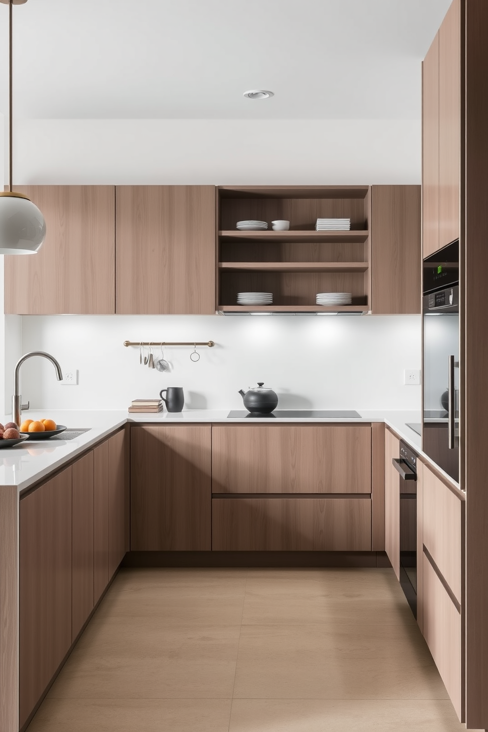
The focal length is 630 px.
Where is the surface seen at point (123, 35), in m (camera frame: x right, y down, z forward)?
(-0.55, -1.52, 2.91)

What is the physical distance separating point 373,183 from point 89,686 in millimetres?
3230

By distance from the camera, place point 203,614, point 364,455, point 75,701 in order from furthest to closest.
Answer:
point 364,455, point 203,614, point 75,701

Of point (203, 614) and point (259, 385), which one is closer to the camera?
point (203, 614)

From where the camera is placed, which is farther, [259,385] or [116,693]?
[259,385]

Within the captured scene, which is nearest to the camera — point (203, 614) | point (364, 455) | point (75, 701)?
point (75, 701)

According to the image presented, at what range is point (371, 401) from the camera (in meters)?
4.07

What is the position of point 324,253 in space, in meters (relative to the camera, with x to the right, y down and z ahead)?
(0.51, -0.72, 4.04)

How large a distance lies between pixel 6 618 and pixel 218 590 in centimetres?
167

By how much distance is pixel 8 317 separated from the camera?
12.8 feet

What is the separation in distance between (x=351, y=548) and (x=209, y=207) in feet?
6.95

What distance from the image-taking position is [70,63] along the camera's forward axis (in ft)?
10.5

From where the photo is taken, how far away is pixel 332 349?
407 centimetres

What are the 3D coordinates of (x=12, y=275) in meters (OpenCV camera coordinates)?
(-1.37, -0.53, 3.73)

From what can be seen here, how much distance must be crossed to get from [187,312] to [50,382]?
109 cm

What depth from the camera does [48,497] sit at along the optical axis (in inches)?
81.9

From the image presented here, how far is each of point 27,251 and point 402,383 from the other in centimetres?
253

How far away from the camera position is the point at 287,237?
12.4ft

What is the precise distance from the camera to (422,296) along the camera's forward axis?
248 centimetres

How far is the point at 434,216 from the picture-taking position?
2318 millimetres

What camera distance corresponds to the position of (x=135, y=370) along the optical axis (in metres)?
4.10

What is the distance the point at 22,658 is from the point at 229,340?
2529 millimetres

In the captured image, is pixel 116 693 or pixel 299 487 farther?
pixel 299 487
